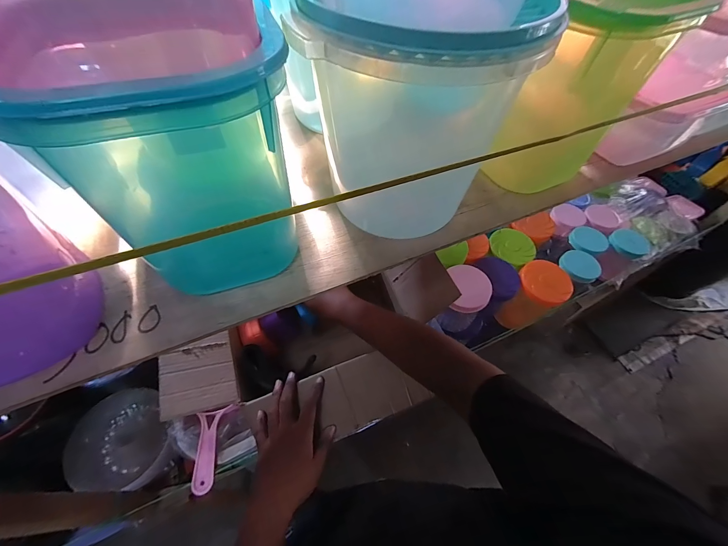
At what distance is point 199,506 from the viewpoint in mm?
1104

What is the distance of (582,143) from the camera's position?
11.96 inches

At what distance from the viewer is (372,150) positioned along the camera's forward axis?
365 millimetres

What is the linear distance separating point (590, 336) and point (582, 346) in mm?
62

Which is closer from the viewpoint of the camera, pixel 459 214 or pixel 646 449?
pixel 459 214

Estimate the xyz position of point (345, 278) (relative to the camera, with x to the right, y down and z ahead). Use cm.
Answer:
(-1.6, 0.4, 26.4)

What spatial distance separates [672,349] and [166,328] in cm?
215.3

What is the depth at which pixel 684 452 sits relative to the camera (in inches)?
46.52

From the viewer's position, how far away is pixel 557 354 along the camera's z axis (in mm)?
1489

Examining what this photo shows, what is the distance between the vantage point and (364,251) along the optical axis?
10.94 inches

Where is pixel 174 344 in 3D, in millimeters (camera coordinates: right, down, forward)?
(-140, 53, 226)

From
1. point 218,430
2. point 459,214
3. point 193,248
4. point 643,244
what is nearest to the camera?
point 193,248

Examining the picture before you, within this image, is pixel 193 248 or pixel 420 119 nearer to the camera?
pixel 193 248

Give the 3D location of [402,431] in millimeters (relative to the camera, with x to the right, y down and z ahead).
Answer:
(147, 613, 1188)

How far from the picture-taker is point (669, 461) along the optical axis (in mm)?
1185

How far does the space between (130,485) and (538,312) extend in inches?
38.80

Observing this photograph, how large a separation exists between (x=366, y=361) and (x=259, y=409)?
7.08 inches

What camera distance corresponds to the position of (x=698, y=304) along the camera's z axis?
5.324ft

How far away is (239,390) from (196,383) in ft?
0.208

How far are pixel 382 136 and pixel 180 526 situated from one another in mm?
1421

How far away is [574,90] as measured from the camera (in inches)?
12.61

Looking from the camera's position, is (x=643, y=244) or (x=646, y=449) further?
(x=646, y=449)

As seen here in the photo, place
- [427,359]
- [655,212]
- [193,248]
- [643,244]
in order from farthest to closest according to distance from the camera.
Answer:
[655,212] > [643,244] > [427,359] > [193,248]
